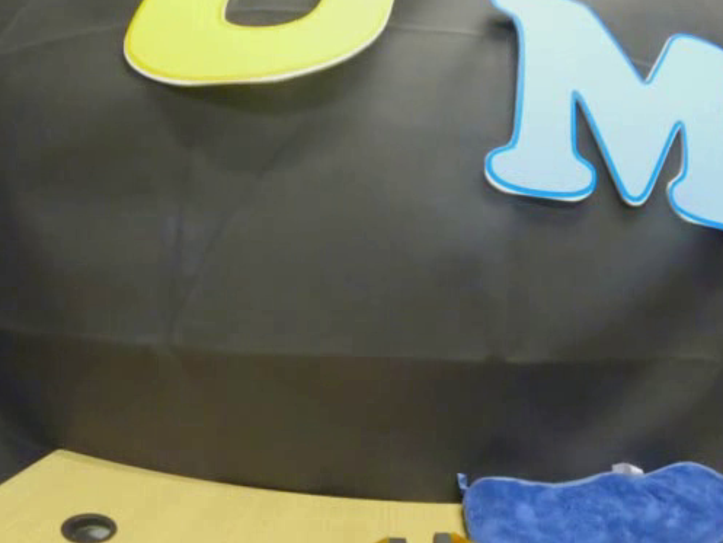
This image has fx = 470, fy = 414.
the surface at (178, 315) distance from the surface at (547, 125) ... 441 mm.
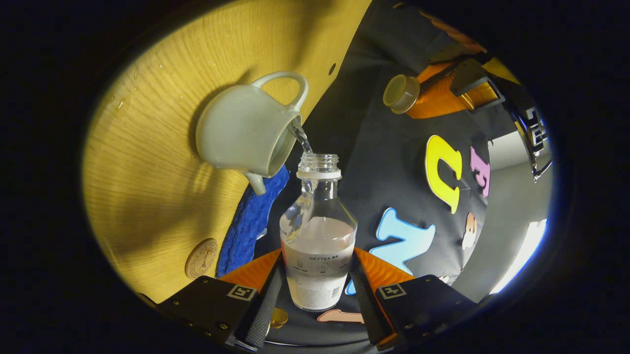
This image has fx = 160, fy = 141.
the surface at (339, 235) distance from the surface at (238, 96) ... 128 mm.
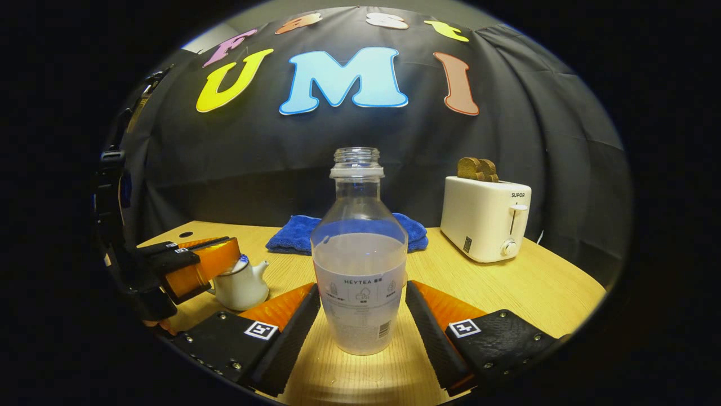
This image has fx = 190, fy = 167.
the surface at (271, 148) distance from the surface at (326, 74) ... 290 mm.
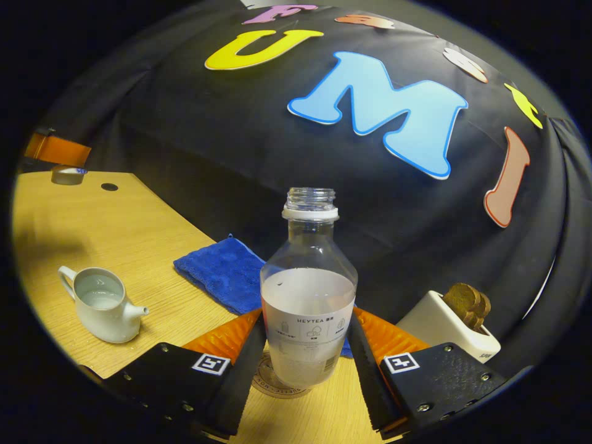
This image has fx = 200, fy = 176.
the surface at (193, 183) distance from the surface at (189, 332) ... 366 mm.
